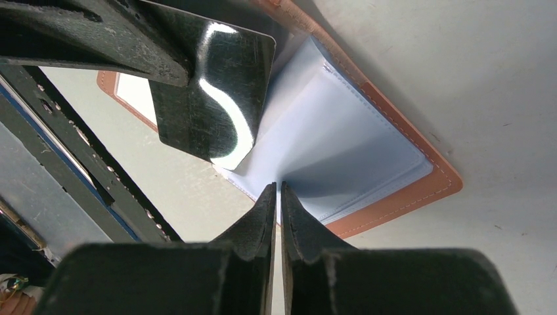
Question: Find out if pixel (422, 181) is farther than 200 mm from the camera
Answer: nope

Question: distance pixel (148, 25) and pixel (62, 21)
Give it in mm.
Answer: 29 mm

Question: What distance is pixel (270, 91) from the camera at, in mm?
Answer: 120 mm

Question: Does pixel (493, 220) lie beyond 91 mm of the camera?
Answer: yep

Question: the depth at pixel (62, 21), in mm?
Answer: 96 mm

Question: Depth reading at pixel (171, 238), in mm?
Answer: 269 mm

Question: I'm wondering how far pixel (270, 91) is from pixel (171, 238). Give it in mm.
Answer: 208 mm

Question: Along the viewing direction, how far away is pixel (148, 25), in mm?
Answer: 97 mm

